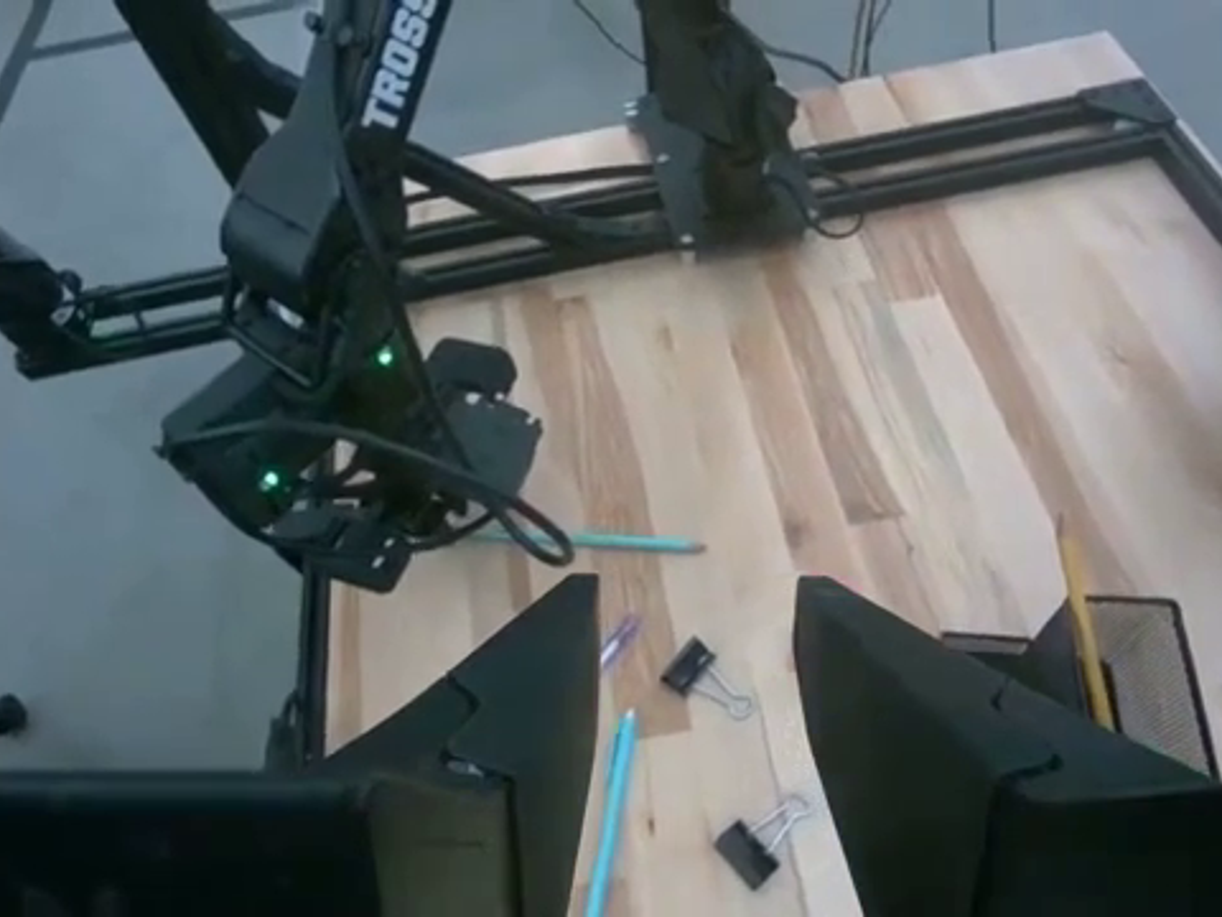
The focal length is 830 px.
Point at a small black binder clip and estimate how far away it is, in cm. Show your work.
Position in the image: (688, 666)
Endpoints: (675, 656), (747, 716)
Size in the image = √((747 − 675)² + (716 − 656)²) = 94 px
Real size ≈ 5.7 cm
Depth = focal length × real size / size in the image = 830 × 5.7 / 94 = 50.3 cm
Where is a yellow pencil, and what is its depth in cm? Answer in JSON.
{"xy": [1085, 638], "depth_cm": 41.6}
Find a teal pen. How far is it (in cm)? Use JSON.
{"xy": [627, 724], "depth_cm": 50.9}
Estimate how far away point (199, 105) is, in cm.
54.2
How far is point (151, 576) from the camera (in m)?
1.611
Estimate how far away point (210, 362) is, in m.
1.903
